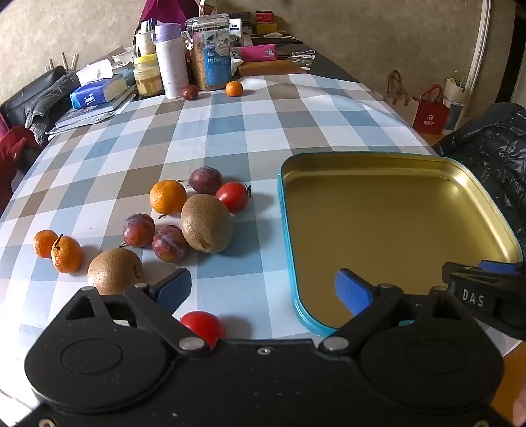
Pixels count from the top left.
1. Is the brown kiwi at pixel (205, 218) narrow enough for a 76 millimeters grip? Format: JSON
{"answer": true}
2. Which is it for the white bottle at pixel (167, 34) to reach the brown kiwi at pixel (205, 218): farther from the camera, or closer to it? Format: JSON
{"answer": "closer"}
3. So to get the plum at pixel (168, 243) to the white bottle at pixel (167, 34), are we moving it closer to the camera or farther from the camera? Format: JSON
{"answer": "farther"}
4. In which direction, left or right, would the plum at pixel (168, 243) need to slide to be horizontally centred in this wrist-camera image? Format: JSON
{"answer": "right"}
